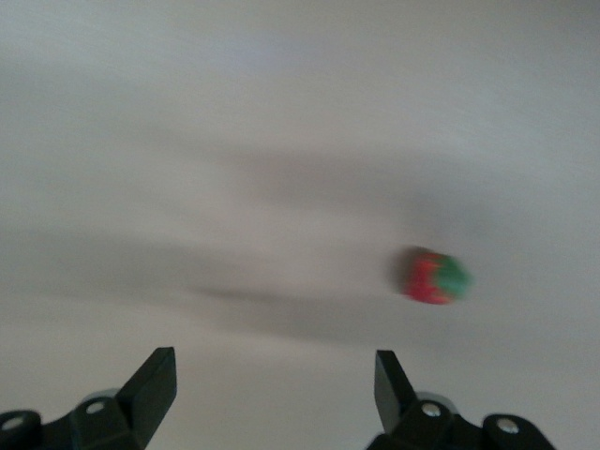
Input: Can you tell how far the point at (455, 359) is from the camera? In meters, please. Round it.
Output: about 0.27 m
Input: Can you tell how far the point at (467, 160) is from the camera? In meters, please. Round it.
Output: about 0.22 m
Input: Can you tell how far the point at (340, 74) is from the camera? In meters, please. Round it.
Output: about 0.20 m
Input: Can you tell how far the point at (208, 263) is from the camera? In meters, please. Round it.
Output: about 0.22 m
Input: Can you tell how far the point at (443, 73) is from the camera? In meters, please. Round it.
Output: about 0.20 m
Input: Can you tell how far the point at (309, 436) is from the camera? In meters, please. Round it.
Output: about 0.28 m
